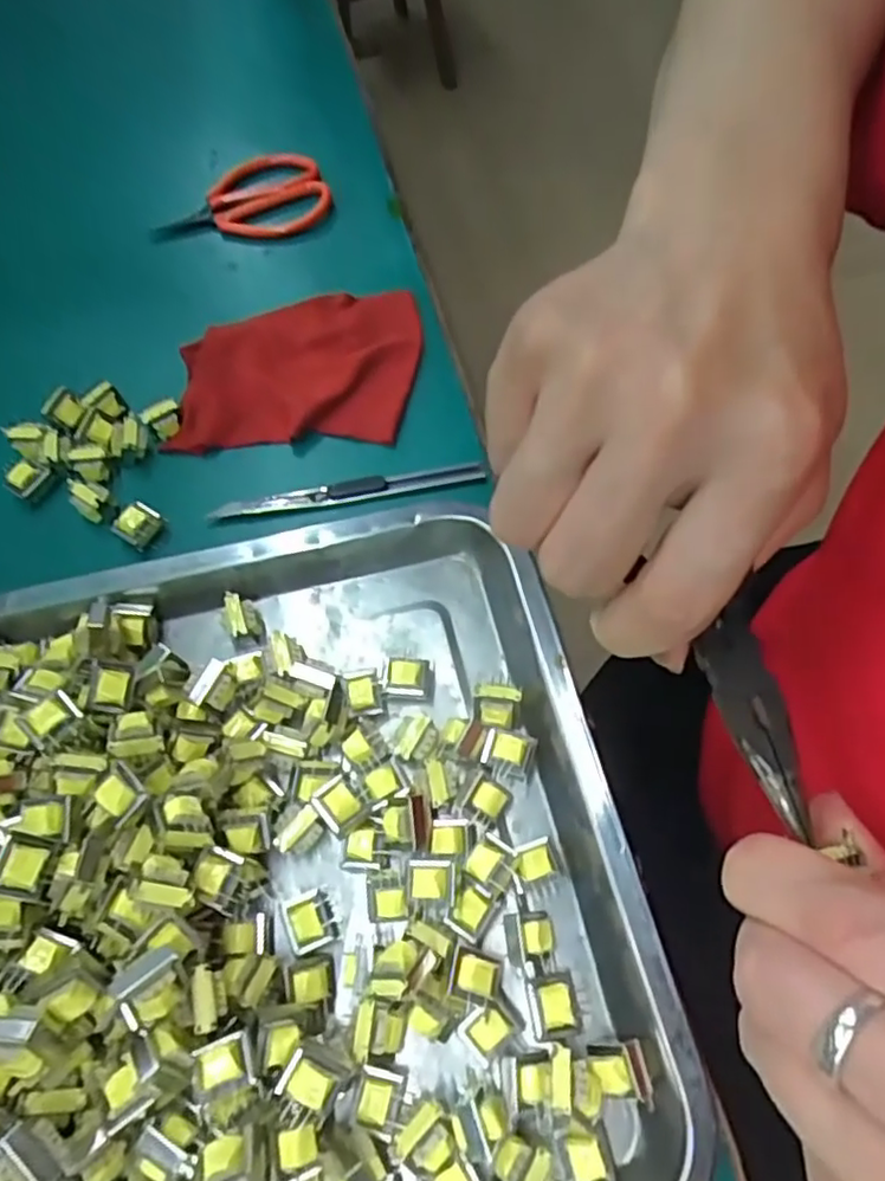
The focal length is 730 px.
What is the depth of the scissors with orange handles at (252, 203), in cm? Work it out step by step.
Edge pixels: (154, 229), (314, 229)
Real span ≈ 10.4 cm
Span in pixels = 314 - 154 = 160 px
Depth = focal length · real span / span in pixels = 730 · 10.4 / 160 = 47.5 cm
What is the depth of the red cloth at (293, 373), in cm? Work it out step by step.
Edge pixels: (181, 357), (424, 343)
Real span ≈ 13.5 cm
Span in pixels = √((424 - 181)² + (357 - 343)²) = 243 px
Depth = focal length · real span / span in pixels = 730 · 13.5 / 243 = 40.6 cm
